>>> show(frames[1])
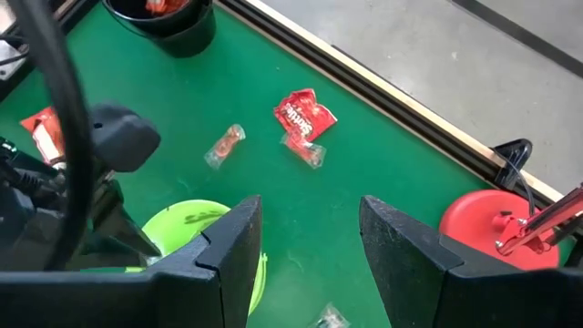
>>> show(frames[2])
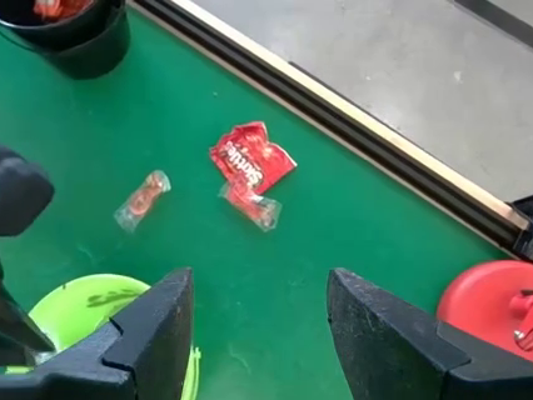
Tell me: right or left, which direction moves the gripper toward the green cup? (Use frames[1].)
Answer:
left
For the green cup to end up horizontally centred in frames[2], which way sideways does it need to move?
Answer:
right
